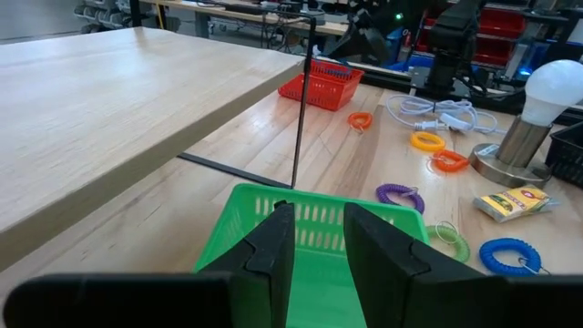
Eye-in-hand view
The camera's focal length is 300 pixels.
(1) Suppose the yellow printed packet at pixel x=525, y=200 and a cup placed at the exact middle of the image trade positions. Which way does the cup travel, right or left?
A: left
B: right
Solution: B: right
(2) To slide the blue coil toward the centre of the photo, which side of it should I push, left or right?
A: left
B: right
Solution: B: right
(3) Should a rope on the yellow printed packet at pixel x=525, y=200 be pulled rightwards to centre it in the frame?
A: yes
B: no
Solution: B: no
